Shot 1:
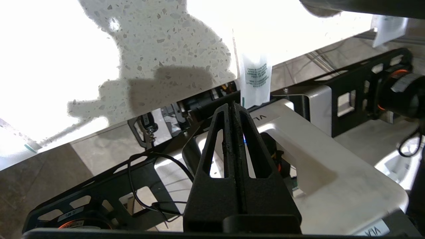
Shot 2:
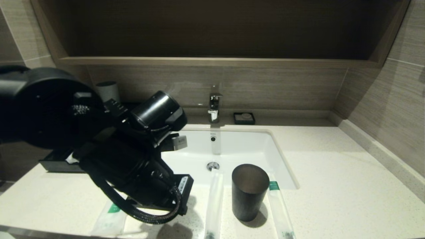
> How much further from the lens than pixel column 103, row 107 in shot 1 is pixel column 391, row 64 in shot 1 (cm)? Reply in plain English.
Along the depth axis, pixel column 391, row 64 in shot 1 lies beyond pixel column 103, row 107 in shot 1 by 27.5 centimetres.
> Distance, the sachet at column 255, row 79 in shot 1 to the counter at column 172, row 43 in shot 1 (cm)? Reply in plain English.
As the crow flies, the sachet at column 255, row 79 in shot 1 to the counter at column 172, row 43 in shot 1 is 7.4 centimetres.
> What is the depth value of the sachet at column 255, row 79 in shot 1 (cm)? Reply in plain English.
Relative to the camera, the sachet at column 255, row 79 in shot 1 sits at a depth of 18.5 centimetres.
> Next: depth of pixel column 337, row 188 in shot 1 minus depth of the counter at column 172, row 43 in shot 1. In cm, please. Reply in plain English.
Pixel column 337, row 188 in shot 1 sits deeper in the scene than the counter at column 172, row 43 in shot 1, by 6.8 centimetres.
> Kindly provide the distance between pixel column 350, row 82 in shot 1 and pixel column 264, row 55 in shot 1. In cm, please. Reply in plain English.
The estimated distance from pixel column 264, row 55 in shot 1 to pixel column 350, row 82 in shot 1 is 34.3 centimetres.
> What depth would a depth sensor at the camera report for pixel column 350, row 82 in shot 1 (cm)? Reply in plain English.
In camera coordinates, pixel column 350, row 82 in shot 1 has a depth of 43.6 centimetres.
